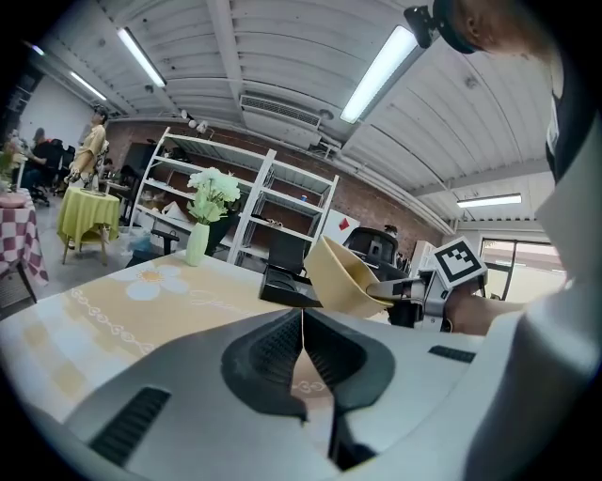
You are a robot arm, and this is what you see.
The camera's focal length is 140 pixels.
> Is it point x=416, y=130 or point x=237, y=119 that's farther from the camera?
Point x=237, y=119.
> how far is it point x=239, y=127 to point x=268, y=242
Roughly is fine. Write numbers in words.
Two hundred twenty-seven centimetres.
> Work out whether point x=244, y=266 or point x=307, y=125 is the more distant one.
Point x=244, y=266.
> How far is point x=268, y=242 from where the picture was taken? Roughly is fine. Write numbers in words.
Two hundred forty-one centimetres.
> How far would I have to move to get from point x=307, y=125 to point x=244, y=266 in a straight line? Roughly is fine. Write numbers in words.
Two hundred forty-eight centimetres.
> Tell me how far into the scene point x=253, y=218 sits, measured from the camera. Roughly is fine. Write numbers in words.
One hundred seventy-eight centimetres.
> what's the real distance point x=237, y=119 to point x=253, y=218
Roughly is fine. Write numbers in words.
Two hundred nineteen centimetres.
